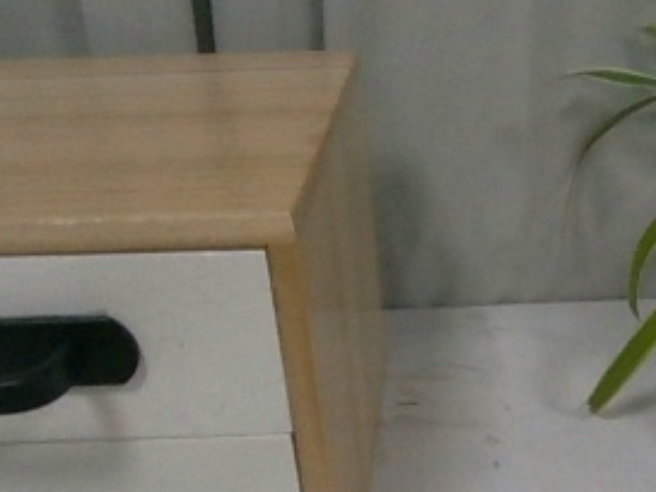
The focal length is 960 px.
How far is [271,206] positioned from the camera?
1.137ft

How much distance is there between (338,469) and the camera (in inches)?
16.13

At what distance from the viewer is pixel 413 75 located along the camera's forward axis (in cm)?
63.5

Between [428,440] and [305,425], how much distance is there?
0.21 m

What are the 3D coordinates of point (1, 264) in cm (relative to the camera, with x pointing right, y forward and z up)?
(-11.2, 35.8, -0.8)

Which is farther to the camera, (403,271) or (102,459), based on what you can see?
(403,271)

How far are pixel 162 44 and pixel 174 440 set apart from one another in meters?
0.31

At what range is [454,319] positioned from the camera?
0.70 metres

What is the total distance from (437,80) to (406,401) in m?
0.21

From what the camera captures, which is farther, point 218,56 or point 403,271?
point 403,271

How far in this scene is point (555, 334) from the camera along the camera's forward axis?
2.189ft

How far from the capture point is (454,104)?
0.64 metres

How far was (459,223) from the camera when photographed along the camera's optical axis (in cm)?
68.5

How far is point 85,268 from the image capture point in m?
0.35

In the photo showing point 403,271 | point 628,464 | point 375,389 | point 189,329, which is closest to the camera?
point 189,329

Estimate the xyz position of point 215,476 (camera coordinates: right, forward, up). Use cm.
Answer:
(-4.5, 38.8, -9.2)

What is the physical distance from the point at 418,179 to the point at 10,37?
0.870 feet

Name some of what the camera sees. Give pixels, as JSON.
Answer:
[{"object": "cabinet", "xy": [27, 141]}]
